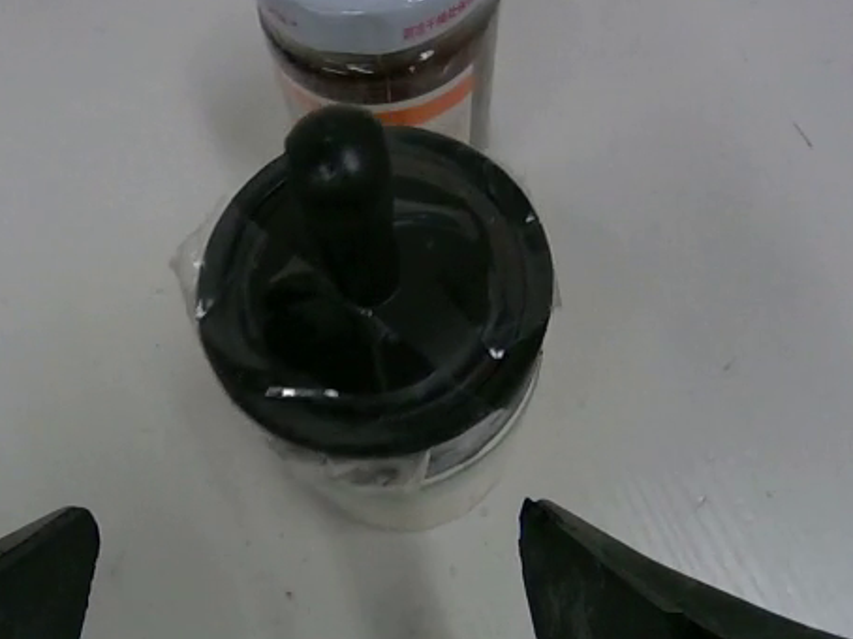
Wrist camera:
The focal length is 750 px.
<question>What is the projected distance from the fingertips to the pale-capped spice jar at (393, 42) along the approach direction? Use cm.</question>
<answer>8.8 centimetres.</answer>
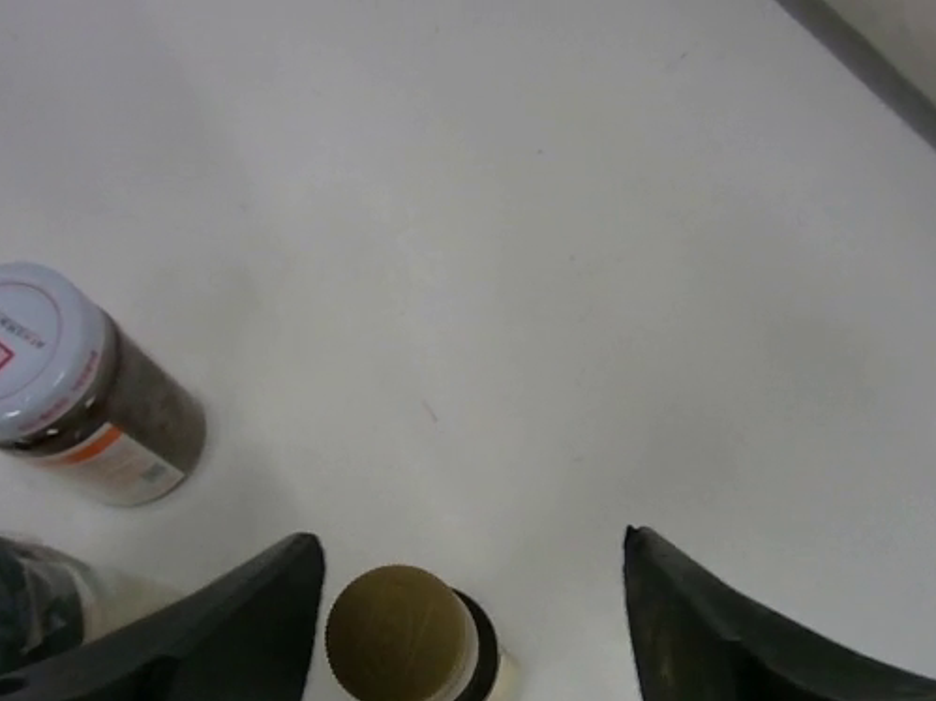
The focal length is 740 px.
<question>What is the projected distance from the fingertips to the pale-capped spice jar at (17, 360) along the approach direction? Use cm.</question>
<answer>9.2 centimetres.</answer>
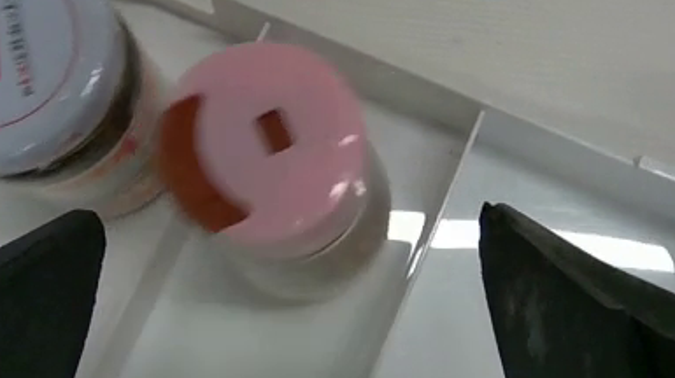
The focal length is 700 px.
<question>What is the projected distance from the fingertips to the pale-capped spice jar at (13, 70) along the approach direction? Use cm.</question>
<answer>4.0 centimetres.</answer>
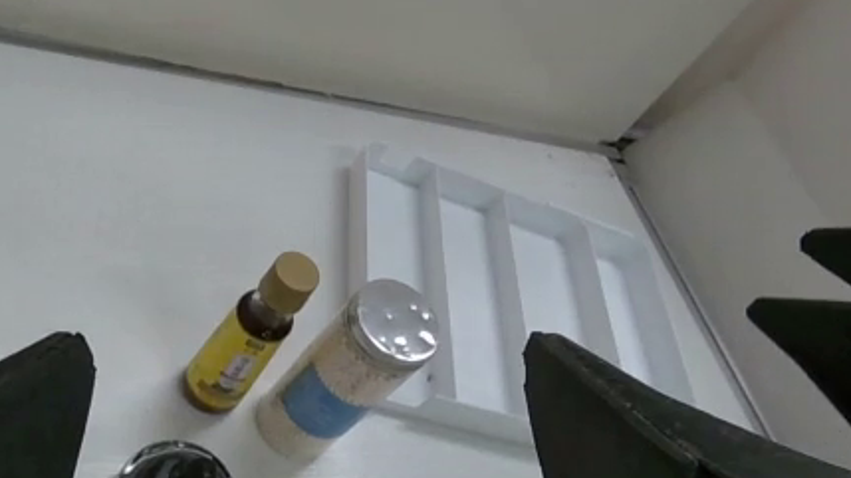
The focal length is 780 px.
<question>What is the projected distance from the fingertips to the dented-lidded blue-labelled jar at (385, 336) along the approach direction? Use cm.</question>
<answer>16.5 centimetres.</answer>
